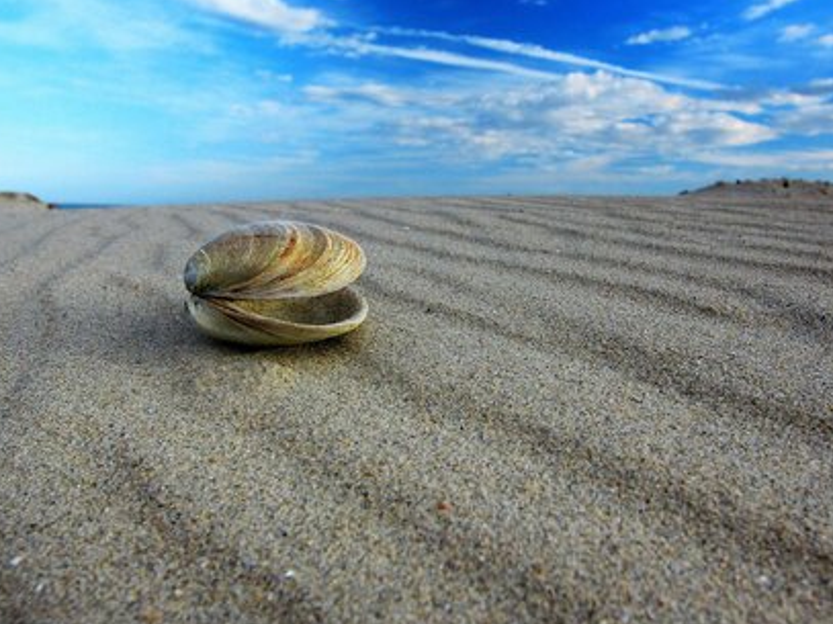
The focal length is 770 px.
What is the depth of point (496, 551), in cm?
20.7
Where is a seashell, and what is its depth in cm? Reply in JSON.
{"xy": [275, 285], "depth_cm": 28.1}
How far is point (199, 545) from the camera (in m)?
0.211
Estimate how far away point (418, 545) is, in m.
0.209
